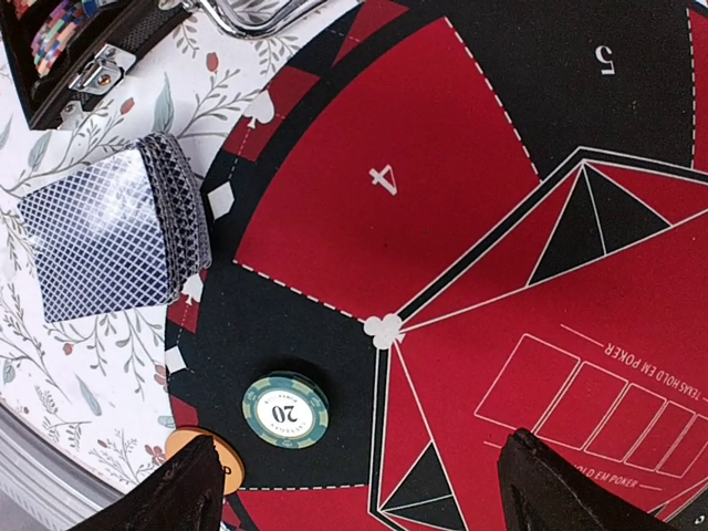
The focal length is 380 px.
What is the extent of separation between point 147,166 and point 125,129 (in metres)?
0.05

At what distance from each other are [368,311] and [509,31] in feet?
0.43

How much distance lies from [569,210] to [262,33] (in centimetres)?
14.4

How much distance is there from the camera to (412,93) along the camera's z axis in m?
0.14

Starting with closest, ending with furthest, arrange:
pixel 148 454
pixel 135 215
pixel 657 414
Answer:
1. pixel 135 215
2. pixel 657 414
3. pixel 148 454

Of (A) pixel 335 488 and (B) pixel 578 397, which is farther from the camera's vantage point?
(A) pixel 335 488

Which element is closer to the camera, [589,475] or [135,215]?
[135,215]

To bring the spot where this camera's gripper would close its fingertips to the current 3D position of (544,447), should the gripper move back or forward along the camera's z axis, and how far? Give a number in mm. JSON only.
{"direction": "back", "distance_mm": 17}

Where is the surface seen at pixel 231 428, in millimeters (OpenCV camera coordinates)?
(-64, 85, 174)

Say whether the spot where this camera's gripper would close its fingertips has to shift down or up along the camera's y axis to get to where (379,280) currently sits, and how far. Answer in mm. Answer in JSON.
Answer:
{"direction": "up", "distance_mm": 45}

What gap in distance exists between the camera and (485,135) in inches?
5.36

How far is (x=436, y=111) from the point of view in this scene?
136 millimetres

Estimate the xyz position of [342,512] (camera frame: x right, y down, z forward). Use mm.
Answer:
(-8, 140, 180)

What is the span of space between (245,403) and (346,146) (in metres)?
0.12

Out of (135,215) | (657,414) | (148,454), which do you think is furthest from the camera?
(148,454)

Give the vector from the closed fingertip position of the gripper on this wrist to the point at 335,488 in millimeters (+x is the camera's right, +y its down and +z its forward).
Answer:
(-12, 67, 83)

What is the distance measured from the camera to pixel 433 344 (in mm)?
155

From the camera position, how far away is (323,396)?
0.515ft

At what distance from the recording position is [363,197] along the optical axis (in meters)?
0.14

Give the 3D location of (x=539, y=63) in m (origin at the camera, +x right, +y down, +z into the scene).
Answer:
(0.075, -0.082, 0.128)

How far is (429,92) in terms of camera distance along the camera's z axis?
0.442 ft

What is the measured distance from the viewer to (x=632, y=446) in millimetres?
158

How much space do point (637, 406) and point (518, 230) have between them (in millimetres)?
124

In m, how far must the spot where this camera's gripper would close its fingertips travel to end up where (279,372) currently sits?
0.07

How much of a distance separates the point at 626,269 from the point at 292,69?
16.9cm

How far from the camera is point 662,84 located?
0.12 meters

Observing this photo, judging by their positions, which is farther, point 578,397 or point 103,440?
point 103,440
